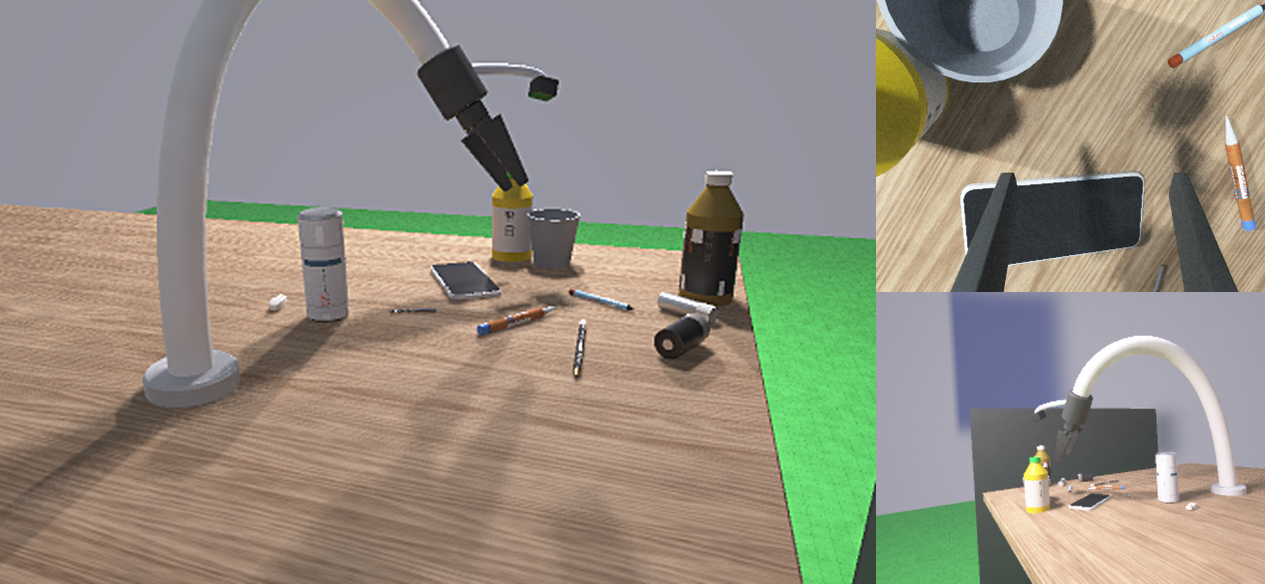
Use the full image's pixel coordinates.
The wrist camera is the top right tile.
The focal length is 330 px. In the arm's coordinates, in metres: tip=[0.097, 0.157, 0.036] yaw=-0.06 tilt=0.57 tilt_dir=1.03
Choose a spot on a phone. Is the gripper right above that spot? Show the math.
Phone: at (1065, 215)
Where the gripper would land: (1044, 120)
Error right in the picture: about 0.013 m
Error up in the picture: about -0.075 m
Picture right, in the arm's axes = (cos(yaw), sin(yaw)) = (cos(-0.06), sin(-0.06)) = (0.998, -0.060)
Picture up, in the arm's axes = (-sin(yaw), cos(yaw)) = (0.060, 0.998)
Move = error right * picture right + error up * picture up = 0.013 * (0.998, -0.060) + (-0.075) * (0.060, 0.998) = (0.008, -0.076) m
New position = tip + move = (0.097, 0.157) + (0.008, -0.076) = (0.105, 0.081) m
Distance to move = sqrt(0.008^2 + (-0.076)^2) = 0.076 m
Lined up (within 0.02 m)? 0.076 >= 0.02, so no
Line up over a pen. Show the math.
Pen: at (1217, 35)
Where the gripper would land: (1044, 120)
Error right in the picture: about 0.137 m
Error up in the picture: about 0.063 m
Picture right, in the arm's axes = (cos(yaw), sin(yaw)) = (cos(-0.06), sin(-0.06)) = (0.998, -0.060)
Picture up, in the arm's axes = (-sin(yaw), cos(yaw)) = (0.060, 0.998)
Move = error right * picture right + error up * picture up = 0.137 * (0.998, -0.060) + 0.063 * (0.060, 0.998) = (0.141, 0.055) m
New position = tip + move = (0.097, 0.157) + (0.141, 0.055) = (0.238, 0.212) m
Distance to move = sqrt(0.141^2 + 0.055^2) = 0.151 m
Lined up to begin with (within 0.02 m)? 0.151 >= 0.02, so no
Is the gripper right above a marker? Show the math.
Marker: at (1239, 178)
Where the gripper would land: (1044, 120)
Error right in the picture: about 0.174 m
Error up in the picture: about -0.060 m
Picture right, in the arm's axes = (cos(yaw), sin(yaw)) = (cos(-0.06), sin(-0.06)) = (0.998, -0.060)
Picture up, in the arm's axes = (-sin(yaw), cos(yaw)) = (0.060, 0.998)
Move = error right * picture right + error up * picture up = 0.174 * (0.998, -0.060) + (-0.060) * (0.060, 0.998) = (0.170, -0.070) m
New position = tip + move = (0.097, 0.157) + (0.170, -0.070) = (0.267, 0.087) m
Distance to move = sqrt(0.170^2 + (-0.070)^2) = 0.184 m
Lined up (within 0.02 m)? 0.184 >= 0.02, so no
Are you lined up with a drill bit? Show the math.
Drill bit: at (1156, 289)
Where the gripper would land: (1044, 120)
Error right in the picture: about 0.100 m
Error up in the picture: about -0.169 m
Picture right, in the arm's axes = (cos(yaw), sin(yaw)) = (cos(-0.06), sin(-0.06)) = (0.998, -0.060)
Picture up, in the arm's axes = (-sin(yaw), cos(yaw)) = (0.060, 0.998)
Move = error right * picture right + error up * picture up = 0.100 * (0.998, -0.060) + (-0.169) * (0.060, 0.998) = (0.090, -0.175) m
New position = tip + move = (0.097, 0.157) + (0.090, -0.175) = (0.187, -0.018) m
Distance to move = sqrt(0.090^2 + (-0.175)^2) = 0.197 m
Lined up (within 0.02 m)? 0.197 >= 0.02, so no
